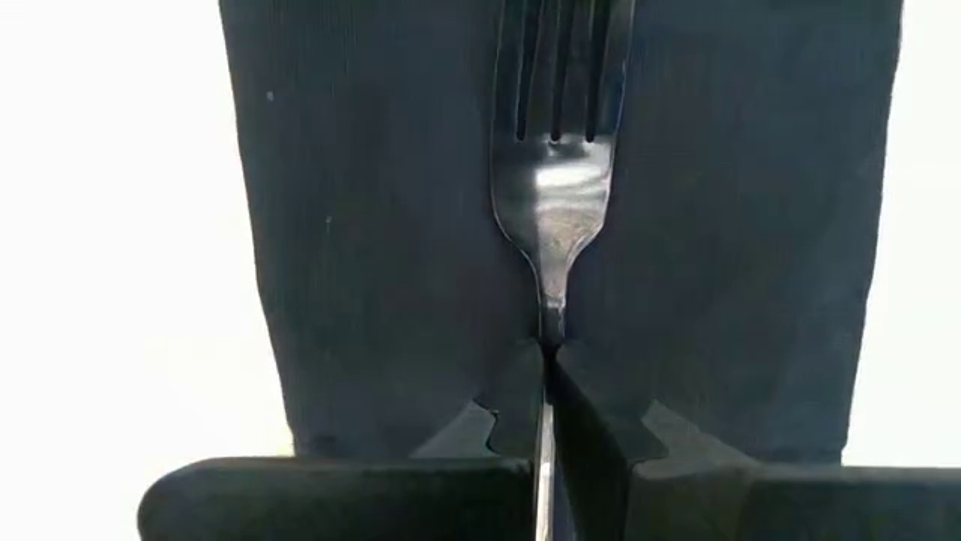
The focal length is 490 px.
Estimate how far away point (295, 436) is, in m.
0.129
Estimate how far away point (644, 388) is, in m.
0.110
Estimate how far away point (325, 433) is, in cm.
12.6
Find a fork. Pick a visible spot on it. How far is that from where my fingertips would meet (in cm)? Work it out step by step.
Where the fingertips would meet: pixel (530, 360), depth ~ 11.0 cm
Fork: pixel (565, 36), depth ~ 9.7 cm
Forward = object depth - fingertip depth = 9.7 - 11.0 = -1.3 cm
Right of the fingertips ~ 0.6 cm
Down from the fingertips ~ -6.7 cm
Straight-line distance = sqrt(forward**2 + right**2 + down**2) = sqrt((-1.3)**2 + 0.6**2 + (-6.7)**2) = 6.9 cm
